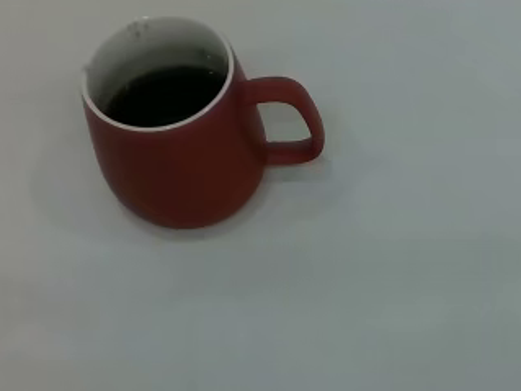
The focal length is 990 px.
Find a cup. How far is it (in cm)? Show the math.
Location: (178, 157)
Opposite edges: (129, 23), (249, 199)
Size in the image = √((249 − 129)² + (199 − 23)²) = 213 px
Physical size ≈ 11.6 cm
Depth = focal length × physical size / size in the image = 990 × 11.6 / 213 = 53.9 cm
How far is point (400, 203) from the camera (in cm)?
58.5
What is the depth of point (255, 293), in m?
0.555
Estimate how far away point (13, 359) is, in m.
0.535
